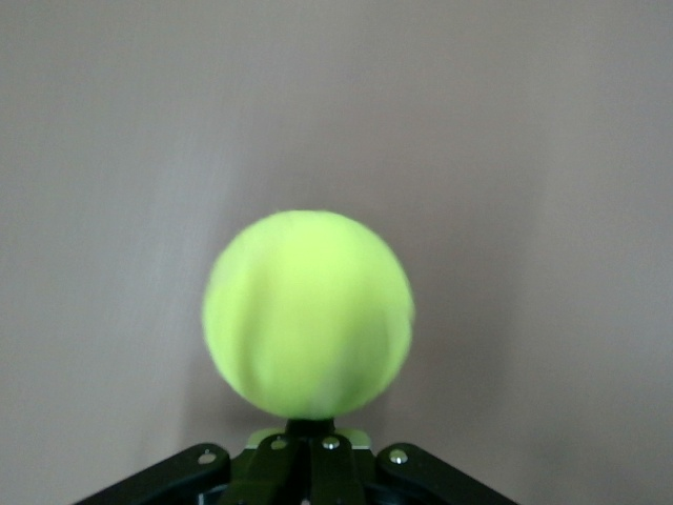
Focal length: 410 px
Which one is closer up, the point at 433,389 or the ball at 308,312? the ball at 308,312
